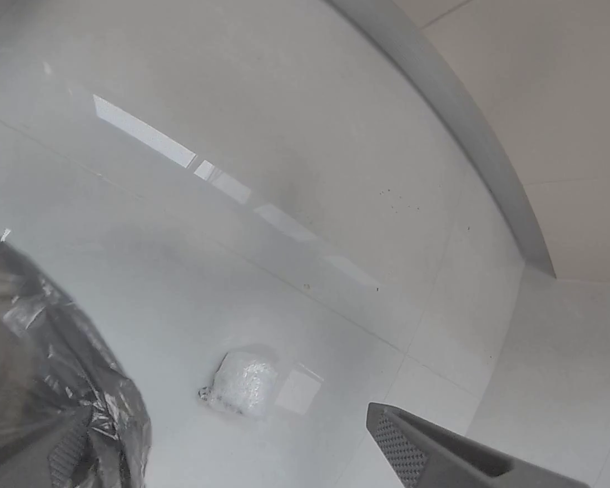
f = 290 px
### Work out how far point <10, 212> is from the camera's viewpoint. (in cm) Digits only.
18.7

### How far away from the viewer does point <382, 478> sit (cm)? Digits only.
51.3

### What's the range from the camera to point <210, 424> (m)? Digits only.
0.313

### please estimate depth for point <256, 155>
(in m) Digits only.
0.342

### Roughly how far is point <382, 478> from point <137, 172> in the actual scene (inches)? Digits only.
28.4

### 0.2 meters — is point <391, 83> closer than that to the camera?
no

